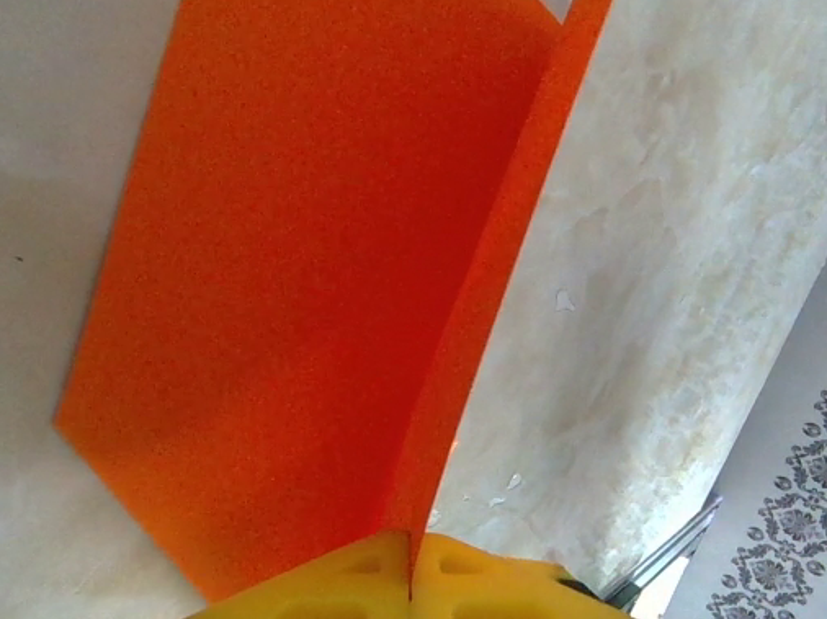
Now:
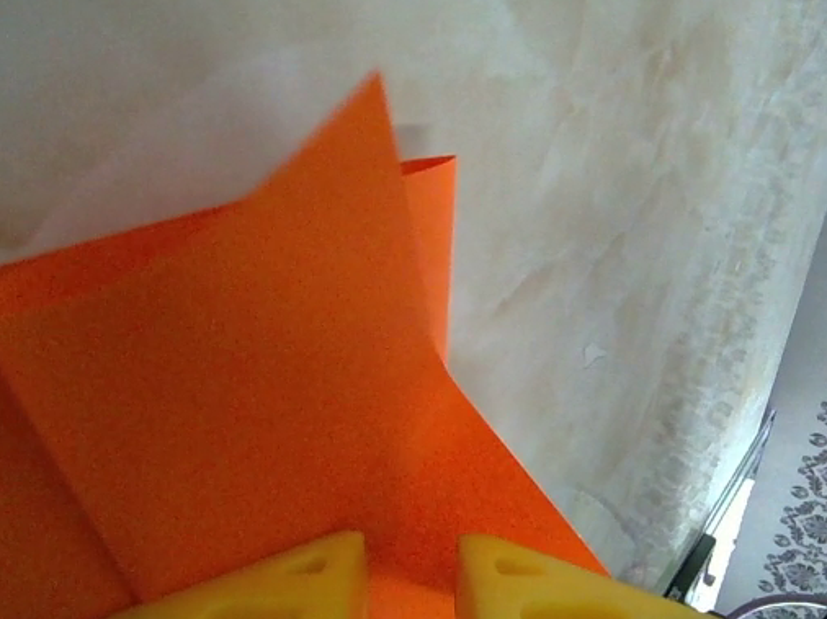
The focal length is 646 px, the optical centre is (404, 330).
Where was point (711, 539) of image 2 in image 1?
[638, 589]
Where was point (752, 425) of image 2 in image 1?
[696, 496]
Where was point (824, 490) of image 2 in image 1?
[752, 584]
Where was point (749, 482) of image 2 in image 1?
[683, 560]
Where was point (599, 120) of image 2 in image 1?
[604, 101]
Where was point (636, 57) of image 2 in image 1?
[641, 68]
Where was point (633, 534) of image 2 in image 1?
[566, 519]
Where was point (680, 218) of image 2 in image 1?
[657, 227]
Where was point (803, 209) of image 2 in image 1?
[773, 297]
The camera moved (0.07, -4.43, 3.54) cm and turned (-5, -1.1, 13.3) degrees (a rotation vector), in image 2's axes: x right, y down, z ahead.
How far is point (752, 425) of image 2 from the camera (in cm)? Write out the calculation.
In image 1: (696, 496)
Lens distortion: small
Without the rotation = (696, 496) rotated by (5, 1.1, -13.3) degrees = (731, 367)
Parallax in y = 367 - 425 = -58 px
Pixels from centre = 367 - 330 = 37 px
Depth = (focal length · move down - pixels from centre · move ahead) / parallax = (646 · (-4.43) - 37 · 3.54) / (-58) = (-2861.78 - 130.98) / (-58) = -2992.76 / (-58) = 51.6 cm
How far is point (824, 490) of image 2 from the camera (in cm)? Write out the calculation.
In image 1: (752, 584)
Lens distortion: small
Without the rotation = (752, 584) rotated by (5, 1.1, -13.3) degrees = (802, 438)
Parallax in y = 438 - 490 = -52 px
Pixels from centre = 438 - 330 = 108 px
Depth = (focal length · move down - pixels from centre · move ahead) / parallax = (646 · (-4.43) - 108 · 3.54) / (-52) = (-2861.78 - 382.32) / (-52) = -3244.1 / (-52) = 62.4 cm
